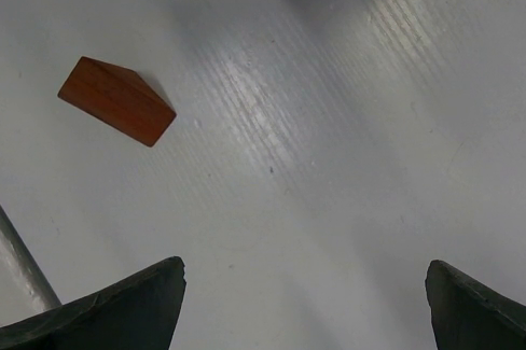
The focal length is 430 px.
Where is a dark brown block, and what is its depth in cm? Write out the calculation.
Pixel: (110, 92)
Edges: (106, 123), (134, 72)
Span in pixels = sqrt((134 - 106)^2 + (123 - 72)^2) = 58 px
Actual span: about 3.6 cm
Depth = focal length * actual span / span in pixels = 430 * 3.6 / 58 = 26.7 cm
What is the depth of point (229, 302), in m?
0.274
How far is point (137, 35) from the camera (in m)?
0.264
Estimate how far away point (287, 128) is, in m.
0.249
